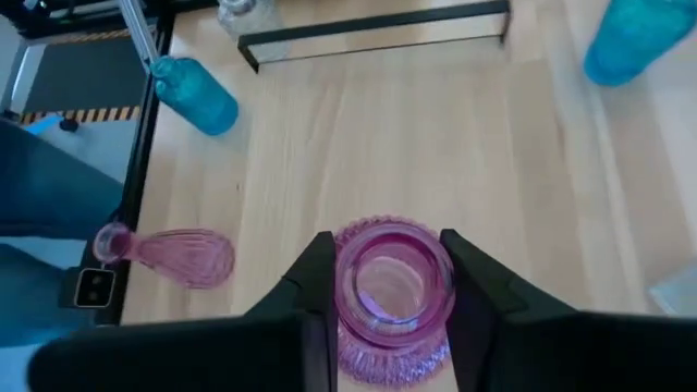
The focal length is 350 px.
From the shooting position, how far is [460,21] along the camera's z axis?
0.262 m

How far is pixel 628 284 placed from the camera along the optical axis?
0.327 m

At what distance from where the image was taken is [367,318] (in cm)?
9.2

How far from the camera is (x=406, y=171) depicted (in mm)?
254

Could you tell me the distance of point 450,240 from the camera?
0.096 meters

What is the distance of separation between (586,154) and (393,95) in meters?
0.239

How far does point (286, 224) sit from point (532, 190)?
0.265 metres

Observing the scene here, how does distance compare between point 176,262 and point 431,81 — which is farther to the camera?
point 176,262

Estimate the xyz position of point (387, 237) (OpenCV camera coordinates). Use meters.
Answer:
(0.011, 0.012, 0.097)

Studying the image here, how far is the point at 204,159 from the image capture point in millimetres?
476

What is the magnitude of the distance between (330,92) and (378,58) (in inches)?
1.87

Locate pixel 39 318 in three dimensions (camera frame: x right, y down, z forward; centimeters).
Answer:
(-36.6, 14.9, 41.5)

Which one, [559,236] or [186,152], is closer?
[559,236]

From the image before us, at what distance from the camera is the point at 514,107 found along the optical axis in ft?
1.320

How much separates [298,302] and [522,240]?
35.0 cm

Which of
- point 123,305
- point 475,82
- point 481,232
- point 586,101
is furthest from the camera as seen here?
point 123,305

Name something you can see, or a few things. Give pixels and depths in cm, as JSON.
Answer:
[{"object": "ribbed pink vase", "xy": [392, 291], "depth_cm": 9.4}]

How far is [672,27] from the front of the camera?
11.95 inches
